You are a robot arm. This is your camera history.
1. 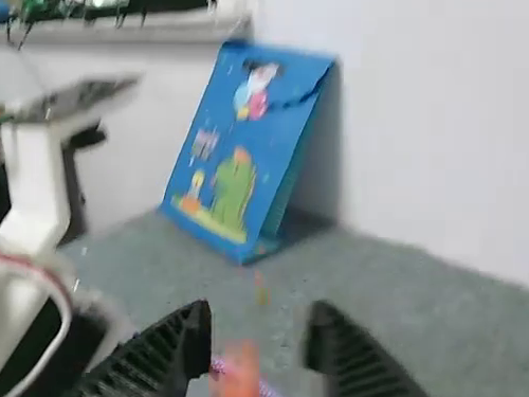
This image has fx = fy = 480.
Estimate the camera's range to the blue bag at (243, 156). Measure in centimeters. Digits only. 58.3
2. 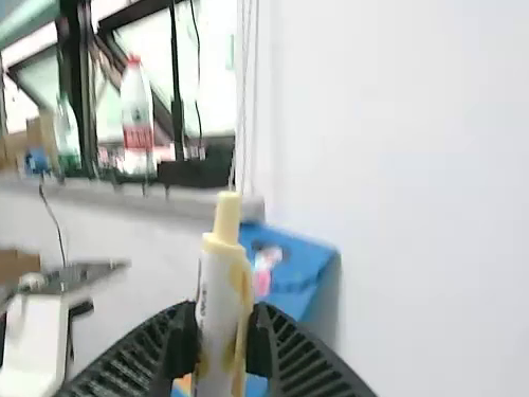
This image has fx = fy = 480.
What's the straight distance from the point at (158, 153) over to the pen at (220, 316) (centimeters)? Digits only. 95.9
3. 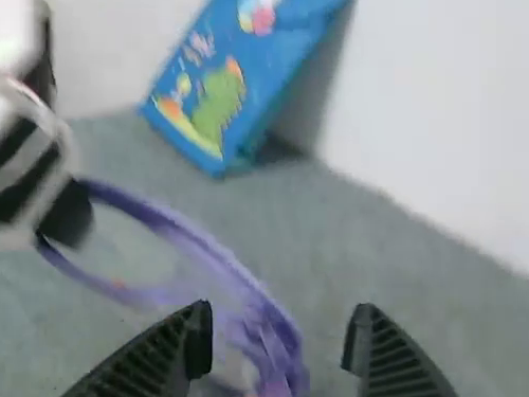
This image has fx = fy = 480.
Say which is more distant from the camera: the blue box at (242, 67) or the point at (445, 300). blue box at (242, 67)
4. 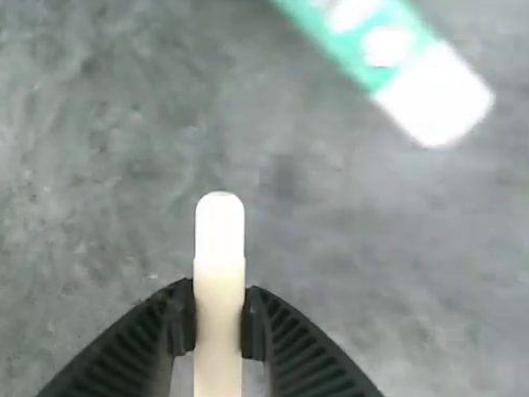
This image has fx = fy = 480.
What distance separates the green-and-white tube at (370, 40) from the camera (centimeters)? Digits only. 11.7
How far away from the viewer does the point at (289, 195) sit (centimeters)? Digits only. 14.3
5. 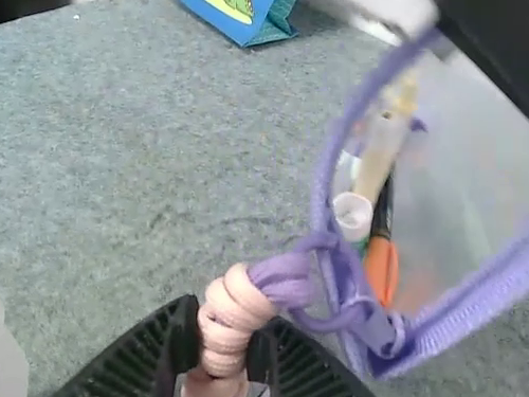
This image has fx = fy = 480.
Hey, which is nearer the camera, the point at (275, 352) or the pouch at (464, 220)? point at (275, 352)
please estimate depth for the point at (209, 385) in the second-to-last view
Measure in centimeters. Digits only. 12.9
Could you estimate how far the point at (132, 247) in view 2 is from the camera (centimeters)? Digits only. 92.9
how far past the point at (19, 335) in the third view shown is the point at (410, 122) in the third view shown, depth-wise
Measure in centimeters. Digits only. 16.9
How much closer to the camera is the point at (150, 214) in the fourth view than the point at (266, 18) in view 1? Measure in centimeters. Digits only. 45.0
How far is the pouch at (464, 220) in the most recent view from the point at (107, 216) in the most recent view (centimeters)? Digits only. 26.7
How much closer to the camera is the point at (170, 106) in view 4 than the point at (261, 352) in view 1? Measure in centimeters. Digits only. 28.1
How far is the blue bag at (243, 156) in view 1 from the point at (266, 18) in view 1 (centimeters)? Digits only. 17.0
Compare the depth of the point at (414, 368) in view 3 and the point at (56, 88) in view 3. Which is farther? point at (56, 88) in view 3
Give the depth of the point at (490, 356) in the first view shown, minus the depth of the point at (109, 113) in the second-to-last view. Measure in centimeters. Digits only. 25.4
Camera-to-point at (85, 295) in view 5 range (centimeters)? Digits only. 30.6
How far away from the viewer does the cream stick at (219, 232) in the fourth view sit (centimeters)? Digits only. 12.5
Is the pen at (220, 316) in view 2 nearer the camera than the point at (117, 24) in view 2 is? Yes.
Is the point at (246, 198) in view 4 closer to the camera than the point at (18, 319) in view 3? Yes.
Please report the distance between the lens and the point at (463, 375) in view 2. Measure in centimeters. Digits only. 48.6
